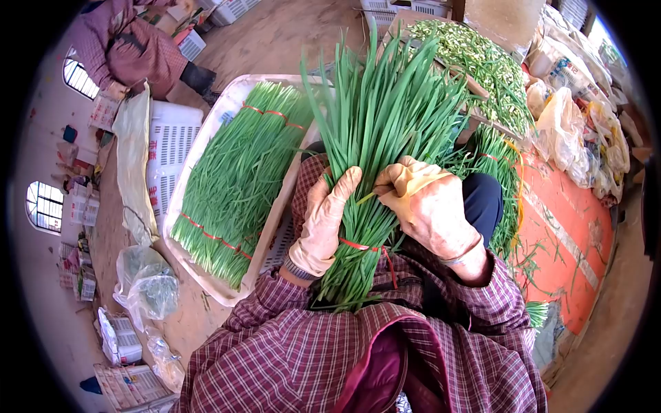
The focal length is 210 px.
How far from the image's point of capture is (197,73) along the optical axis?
0.906 m

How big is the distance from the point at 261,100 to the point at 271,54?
3.126ft

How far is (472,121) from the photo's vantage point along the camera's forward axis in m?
0.519

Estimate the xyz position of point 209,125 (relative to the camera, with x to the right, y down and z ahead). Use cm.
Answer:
(-46.3, -30.2, 63.3)

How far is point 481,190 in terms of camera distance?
35.2 cm

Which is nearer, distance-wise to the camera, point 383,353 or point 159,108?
point 383,353

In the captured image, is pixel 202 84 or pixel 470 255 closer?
pixel 470 255

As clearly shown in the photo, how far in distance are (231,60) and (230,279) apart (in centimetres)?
171.8

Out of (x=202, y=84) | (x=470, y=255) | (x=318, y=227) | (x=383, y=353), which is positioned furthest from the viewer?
(x=202, y=84)

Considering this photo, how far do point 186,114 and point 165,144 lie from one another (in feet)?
0.601

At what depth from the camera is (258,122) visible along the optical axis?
59.5 cm

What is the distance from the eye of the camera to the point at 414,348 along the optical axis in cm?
16.9

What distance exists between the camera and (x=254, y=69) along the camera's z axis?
1150mm

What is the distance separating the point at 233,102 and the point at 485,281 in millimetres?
925

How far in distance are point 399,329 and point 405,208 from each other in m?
0.132

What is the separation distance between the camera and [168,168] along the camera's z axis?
0.724 metres

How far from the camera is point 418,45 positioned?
0.413m

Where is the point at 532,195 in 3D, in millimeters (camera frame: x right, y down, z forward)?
(823, -50, 598)

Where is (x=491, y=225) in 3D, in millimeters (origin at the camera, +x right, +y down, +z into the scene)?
(321, 37, 350)

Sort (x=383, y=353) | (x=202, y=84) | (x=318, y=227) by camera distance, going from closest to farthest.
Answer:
(x=383, y=353) → (x=318, y=227) → (x=202, y=84)

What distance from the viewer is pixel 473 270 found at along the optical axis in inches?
7.95

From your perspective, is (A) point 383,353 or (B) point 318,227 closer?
(A) point 383,353

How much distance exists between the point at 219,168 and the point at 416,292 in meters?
0.588
